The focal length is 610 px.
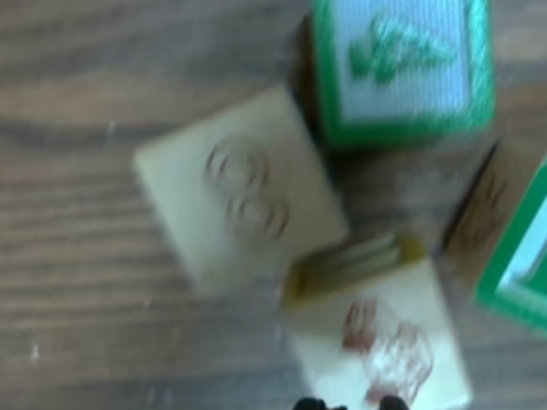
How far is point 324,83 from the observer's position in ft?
0.35

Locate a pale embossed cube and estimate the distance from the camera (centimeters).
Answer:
[243, 187], 11.0 centimeters

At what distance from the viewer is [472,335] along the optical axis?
141 millimetres

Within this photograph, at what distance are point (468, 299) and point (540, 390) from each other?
30 millimetres

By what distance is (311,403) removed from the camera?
8.7 cm

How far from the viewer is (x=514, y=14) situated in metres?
0.13

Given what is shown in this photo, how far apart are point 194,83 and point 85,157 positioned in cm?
3.0

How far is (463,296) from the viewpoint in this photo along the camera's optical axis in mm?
140

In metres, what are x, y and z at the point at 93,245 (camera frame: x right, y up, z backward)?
(-0.041, -0.010, -0.147)

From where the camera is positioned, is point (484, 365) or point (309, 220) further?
point (484, 365)

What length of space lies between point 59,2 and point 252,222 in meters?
0.07

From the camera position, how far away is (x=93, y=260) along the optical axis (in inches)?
5.80

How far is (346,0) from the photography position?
4.04 inches

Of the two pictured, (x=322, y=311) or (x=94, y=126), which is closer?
(x=322, y=311)

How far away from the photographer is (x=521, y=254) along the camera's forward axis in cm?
10.6

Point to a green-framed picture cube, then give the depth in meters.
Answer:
(403, 47), 0.103 meters

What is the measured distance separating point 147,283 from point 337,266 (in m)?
0.05

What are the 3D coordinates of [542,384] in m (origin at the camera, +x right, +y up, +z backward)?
(0.065, -0.044, -0.141)
